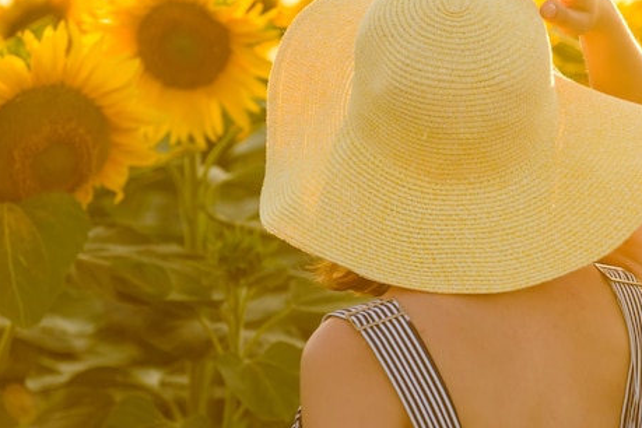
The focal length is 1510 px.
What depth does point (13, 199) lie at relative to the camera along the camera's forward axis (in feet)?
8.66

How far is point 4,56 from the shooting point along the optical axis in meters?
2.66

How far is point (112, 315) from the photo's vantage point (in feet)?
9.43

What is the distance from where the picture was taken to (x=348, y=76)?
2031 mm

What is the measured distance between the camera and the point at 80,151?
8.90 ft

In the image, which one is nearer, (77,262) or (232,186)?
(77,262)

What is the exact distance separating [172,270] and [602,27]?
0.97 metres

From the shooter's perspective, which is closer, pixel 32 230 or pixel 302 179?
pixel 302 179

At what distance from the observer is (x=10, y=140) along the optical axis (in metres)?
2.65

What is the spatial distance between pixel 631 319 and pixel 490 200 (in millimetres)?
253

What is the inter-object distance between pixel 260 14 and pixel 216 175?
20.3 inches

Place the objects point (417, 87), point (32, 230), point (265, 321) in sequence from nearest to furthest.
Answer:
point (417, 87), point (32, 230), point (265, 321)

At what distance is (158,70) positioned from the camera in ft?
10.8

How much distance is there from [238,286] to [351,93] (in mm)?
959

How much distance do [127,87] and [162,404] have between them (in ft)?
2.68

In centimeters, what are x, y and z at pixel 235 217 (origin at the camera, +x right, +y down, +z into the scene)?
(-17, 1, 302)

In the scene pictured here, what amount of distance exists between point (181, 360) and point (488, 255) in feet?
4.68

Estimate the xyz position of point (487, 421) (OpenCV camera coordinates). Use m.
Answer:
(0.19, 0.23, 1.69)

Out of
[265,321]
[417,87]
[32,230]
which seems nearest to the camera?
[417,87]

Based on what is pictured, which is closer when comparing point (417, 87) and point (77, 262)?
point (417, 87)

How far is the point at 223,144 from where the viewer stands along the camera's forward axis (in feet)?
10.2

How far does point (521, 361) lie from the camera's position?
1.71 m

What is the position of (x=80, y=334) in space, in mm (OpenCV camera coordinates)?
(-476, 240, 3006)
